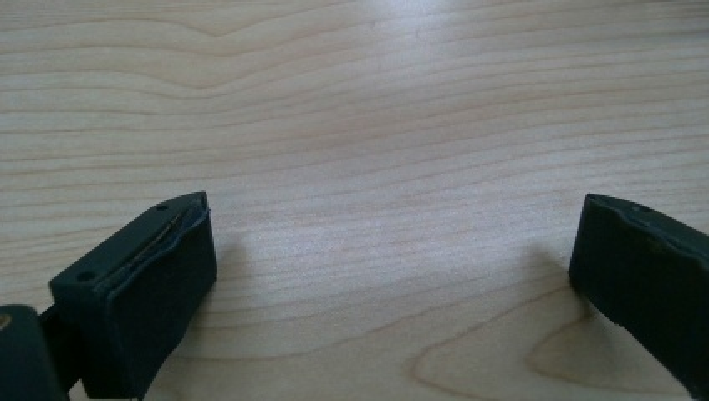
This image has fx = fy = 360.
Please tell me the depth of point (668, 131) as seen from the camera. 11.6cm
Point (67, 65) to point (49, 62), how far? 0.7cm
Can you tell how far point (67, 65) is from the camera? 13.0cm
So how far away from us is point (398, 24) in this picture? 13.6cm
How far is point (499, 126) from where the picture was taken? 11.7cm
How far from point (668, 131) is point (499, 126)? 5.4cm
